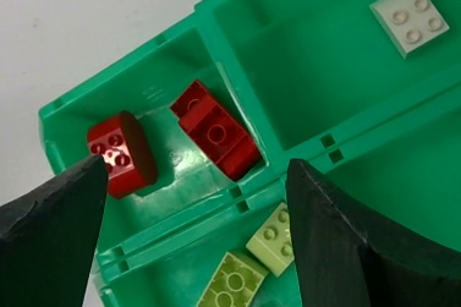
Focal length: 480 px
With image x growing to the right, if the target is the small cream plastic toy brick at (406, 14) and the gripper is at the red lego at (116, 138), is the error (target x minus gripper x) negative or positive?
positive

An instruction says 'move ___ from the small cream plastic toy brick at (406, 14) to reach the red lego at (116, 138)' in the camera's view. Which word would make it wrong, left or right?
right

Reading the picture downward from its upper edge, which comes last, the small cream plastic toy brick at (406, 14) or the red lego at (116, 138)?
the red lego

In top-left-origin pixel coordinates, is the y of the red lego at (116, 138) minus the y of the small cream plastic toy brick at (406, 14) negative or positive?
positive

